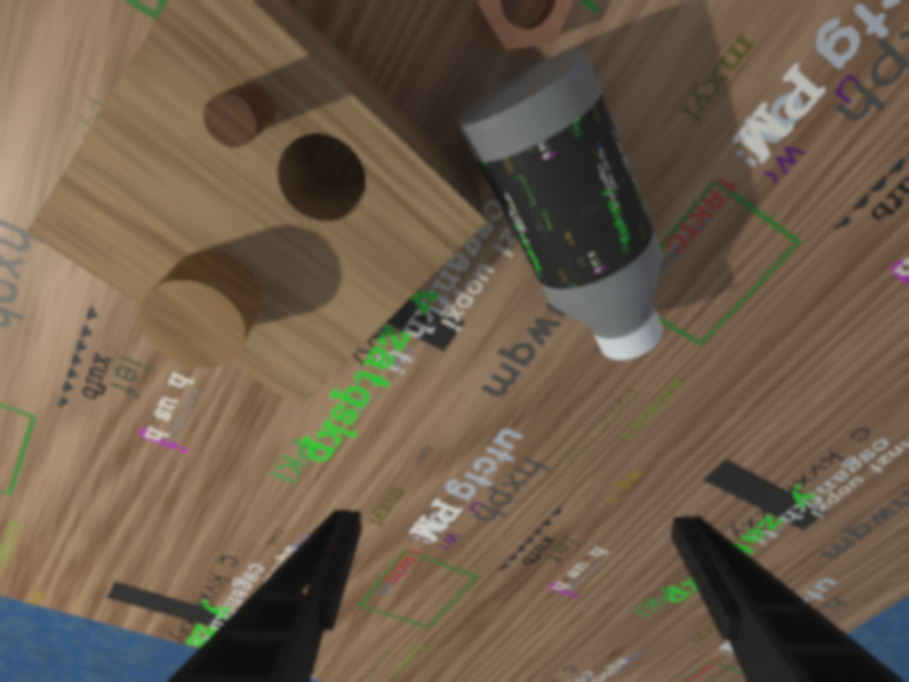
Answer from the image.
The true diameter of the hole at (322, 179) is 3 cm.
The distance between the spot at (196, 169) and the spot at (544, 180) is 12 cm.
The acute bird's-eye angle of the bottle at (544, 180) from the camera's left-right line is 61°.
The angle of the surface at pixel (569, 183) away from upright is 89°.
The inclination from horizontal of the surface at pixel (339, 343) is 0°.
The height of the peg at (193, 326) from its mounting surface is 3 cm.
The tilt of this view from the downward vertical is 31°.
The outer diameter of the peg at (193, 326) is 4 cm.
